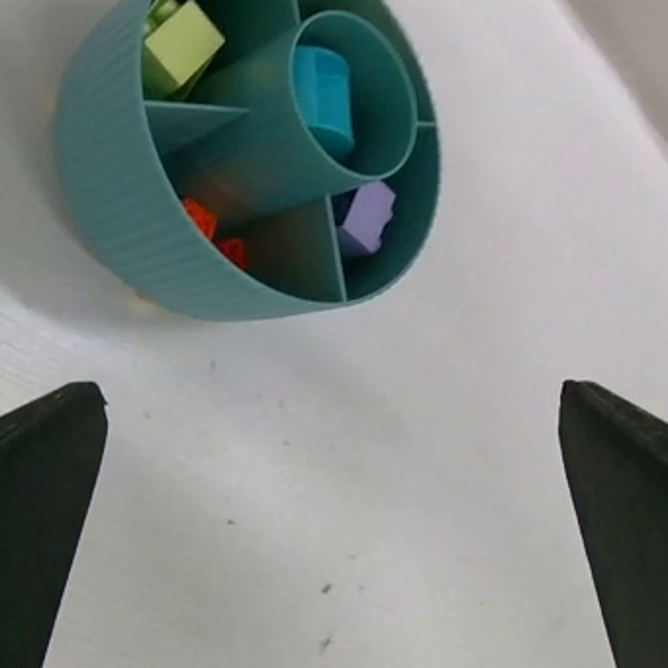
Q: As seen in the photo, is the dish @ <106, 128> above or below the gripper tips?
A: Above.
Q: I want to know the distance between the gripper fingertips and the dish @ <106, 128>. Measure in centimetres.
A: 16.2 cm.
